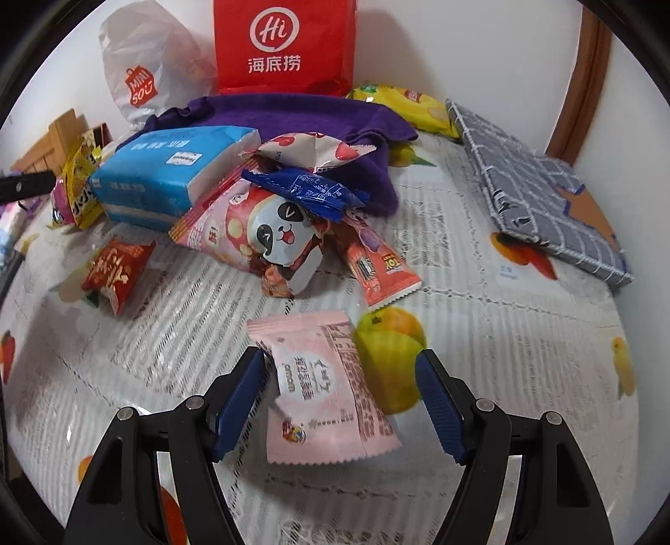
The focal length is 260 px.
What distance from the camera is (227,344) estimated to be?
0.405ft

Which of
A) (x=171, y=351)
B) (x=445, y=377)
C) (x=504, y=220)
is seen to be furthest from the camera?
(x=504, y=220)

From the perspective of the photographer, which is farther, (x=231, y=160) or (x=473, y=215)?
(x=473, y=215)

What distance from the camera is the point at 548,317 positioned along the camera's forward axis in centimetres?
14.8

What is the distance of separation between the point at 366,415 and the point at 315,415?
2.1cm

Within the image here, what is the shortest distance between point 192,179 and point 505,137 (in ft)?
1.595

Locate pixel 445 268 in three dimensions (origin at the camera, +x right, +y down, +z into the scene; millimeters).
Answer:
(72, -12, 167)

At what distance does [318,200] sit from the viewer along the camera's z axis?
0.112 metres

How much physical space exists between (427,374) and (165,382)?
12.5 centimetres

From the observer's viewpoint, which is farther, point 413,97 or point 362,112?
point 413,97

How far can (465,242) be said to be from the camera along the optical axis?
184 millimetres

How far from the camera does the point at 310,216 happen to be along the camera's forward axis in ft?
0.416

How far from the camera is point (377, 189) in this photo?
0.193 metres

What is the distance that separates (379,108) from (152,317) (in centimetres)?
34.7

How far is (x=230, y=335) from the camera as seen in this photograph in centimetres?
12.7

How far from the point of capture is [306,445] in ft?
0.287

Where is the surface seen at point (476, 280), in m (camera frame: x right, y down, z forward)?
(0.094, -0.003, 0.161)
